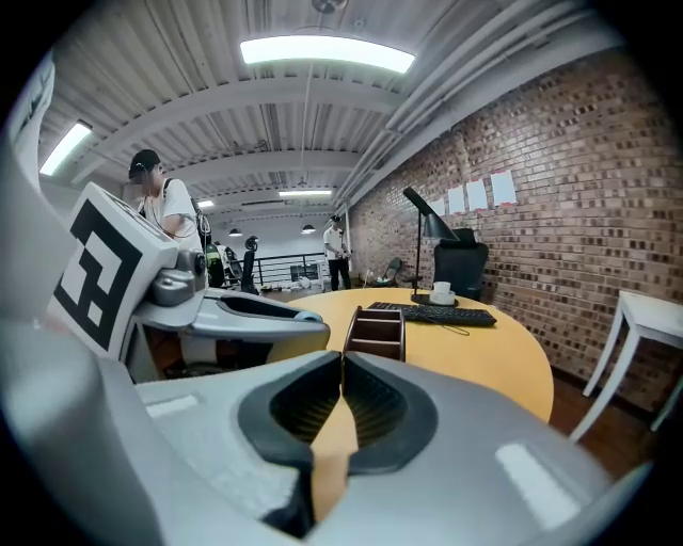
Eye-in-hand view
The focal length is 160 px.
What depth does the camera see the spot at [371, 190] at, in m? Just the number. 3.58
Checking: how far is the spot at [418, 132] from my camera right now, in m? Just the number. 1.81
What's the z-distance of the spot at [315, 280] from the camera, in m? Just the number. 4.65
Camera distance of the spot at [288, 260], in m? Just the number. 4.93
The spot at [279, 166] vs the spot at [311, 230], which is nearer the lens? spot at [279, 166]
